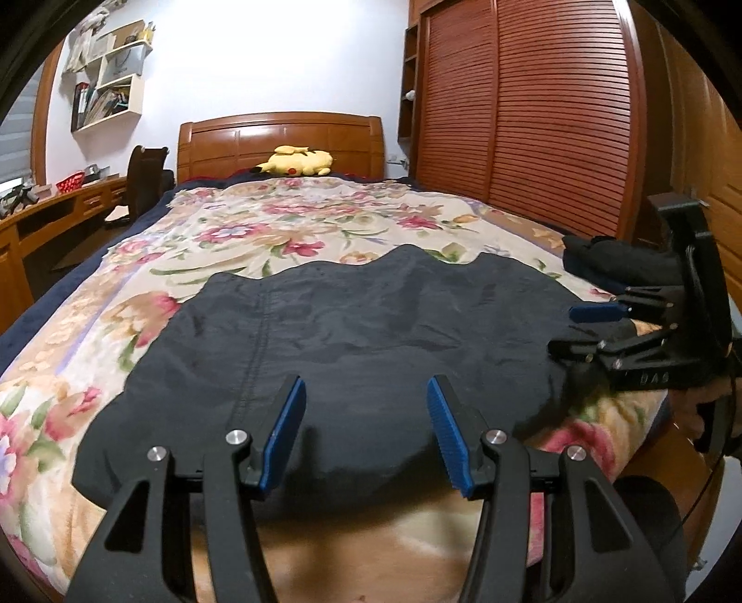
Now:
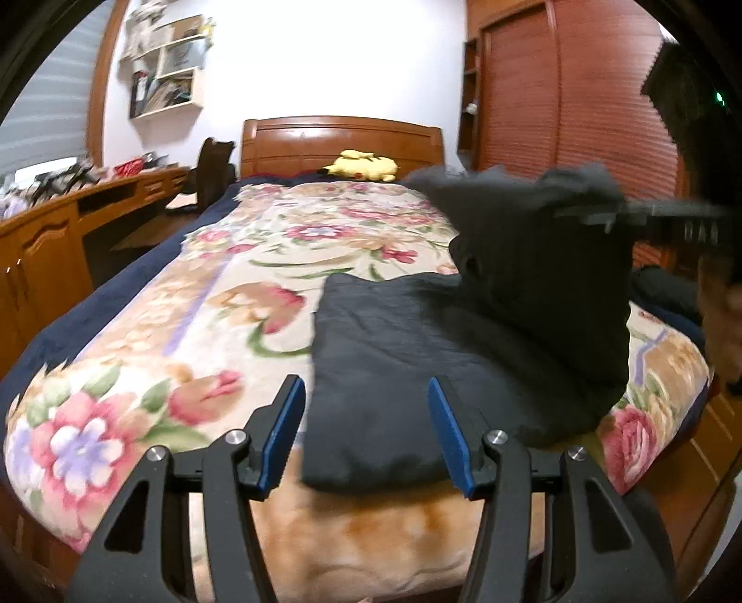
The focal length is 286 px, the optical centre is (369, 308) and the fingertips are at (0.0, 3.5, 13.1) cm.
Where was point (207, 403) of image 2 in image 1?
[69, 420]
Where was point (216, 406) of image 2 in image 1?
[74, 422]
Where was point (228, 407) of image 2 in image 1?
[80, 423]
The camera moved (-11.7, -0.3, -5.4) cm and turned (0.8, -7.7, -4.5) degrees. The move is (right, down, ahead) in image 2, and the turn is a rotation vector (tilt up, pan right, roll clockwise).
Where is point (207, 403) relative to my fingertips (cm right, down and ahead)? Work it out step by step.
In image 1: (69, 420)
Lens distortion: too large to triangulate
Estimated depth ≈ 22.5 cm
Right of the camera ≈ -15.1 cm
Down from the camera ≈ 8.9 cm
Offset = (right, down, depth) − fingertips = (-15.1, 8.9, 22.5) − (0.0, 3.5, 13.1) = (-15.1, 5.4, 9.4) cm
Between the fingers? no
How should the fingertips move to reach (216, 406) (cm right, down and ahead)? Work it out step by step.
In image 1: (74, 422)
Lens distortion: too large to triangulate
Estimated depth ≈ 22.3 cm
Right of the camera ≈ -14.0 cm
Down from the camera ≈ 9.0 cm
Offset = (right, down, depth) − fingertips = (-14.0, 9.0, 22.3) − (0.0, 3.5, 13.1) = (-14.0, 5.5, 9.2) cm
Between the fingers? no
